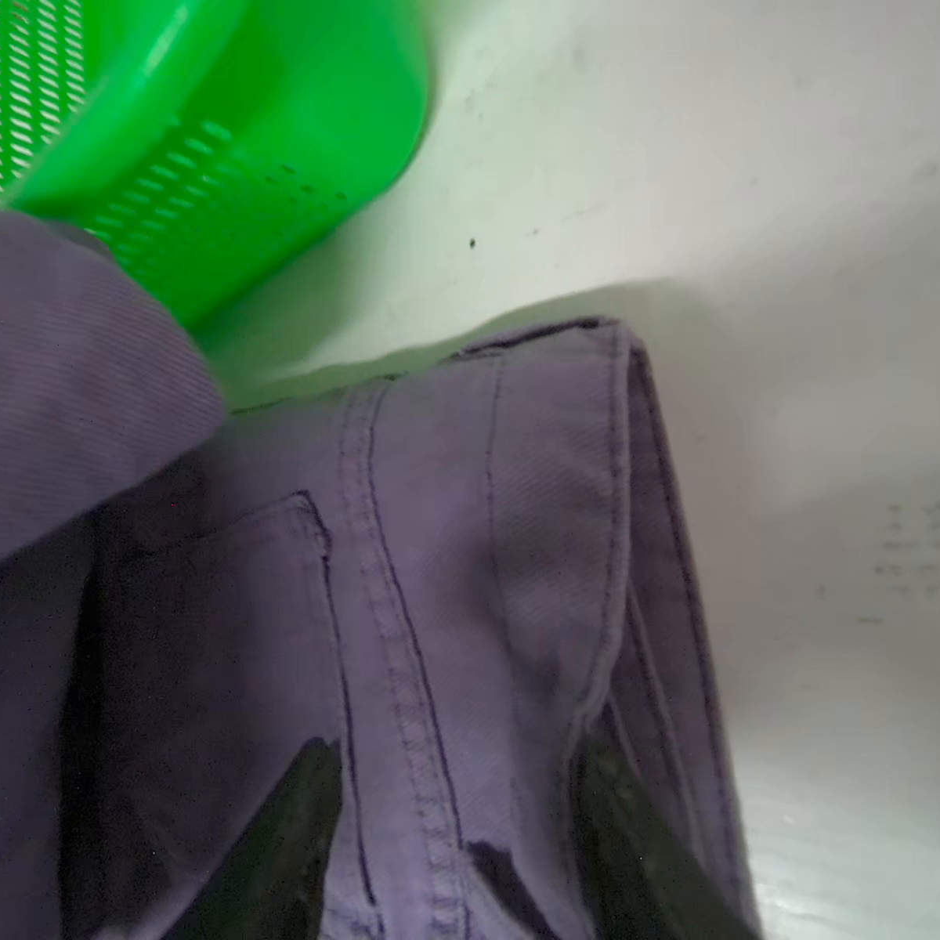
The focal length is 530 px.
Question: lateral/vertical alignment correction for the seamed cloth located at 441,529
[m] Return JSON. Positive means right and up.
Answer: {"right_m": -0.004, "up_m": 0.024}

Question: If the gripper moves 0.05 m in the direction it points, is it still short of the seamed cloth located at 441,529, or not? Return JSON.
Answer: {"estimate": false}

